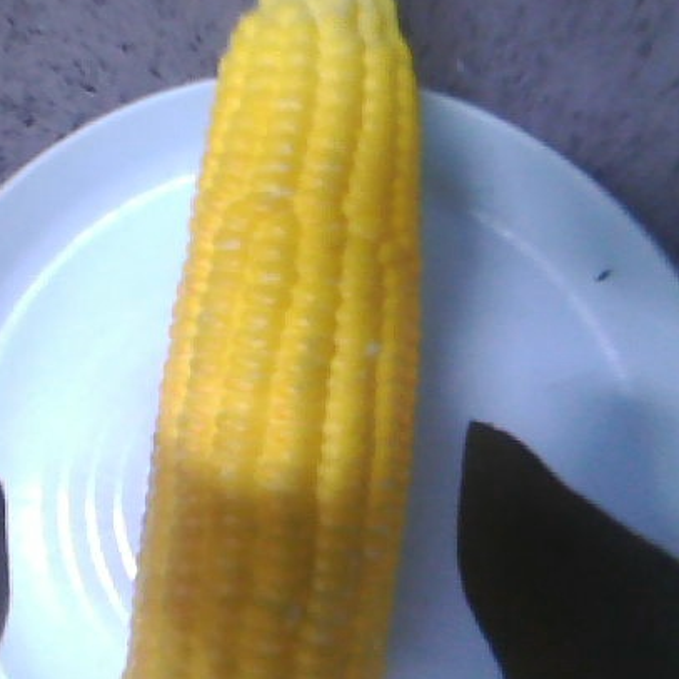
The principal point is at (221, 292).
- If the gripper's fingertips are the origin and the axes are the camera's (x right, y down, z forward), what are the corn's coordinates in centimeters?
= (0.7, -1.0, 1.6)
